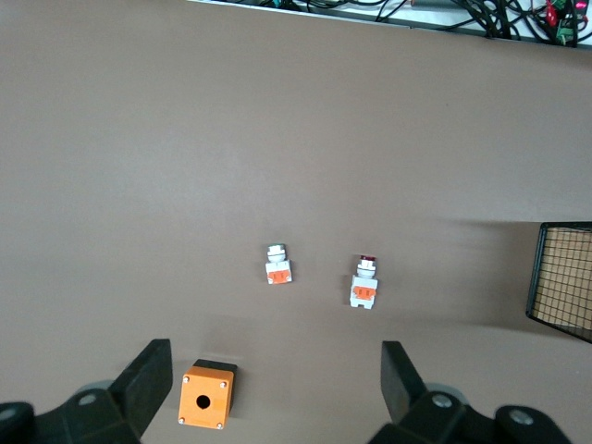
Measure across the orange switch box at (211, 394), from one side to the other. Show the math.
Real span ≈ 7.6 cm
Edge pixels: (182, 390), (231, 397)
Span in the image = √((231 - 182)² + (397 - 390)²) = 49 px
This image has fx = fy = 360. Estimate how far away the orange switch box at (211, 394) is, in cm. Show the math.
Depth = focal length × real span / span in the image = 360 × 7.6 / 49 = 55.8 cm
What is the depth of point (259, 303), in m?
0.60
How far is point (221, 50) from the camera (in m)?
0.59
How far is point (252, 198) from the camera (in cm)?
59.6
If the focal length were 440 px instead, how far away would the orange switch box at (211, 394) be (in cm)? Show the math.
Depth = focal length × real span / span in the image = 440 × 7.6 / 49 = 68.2 cm
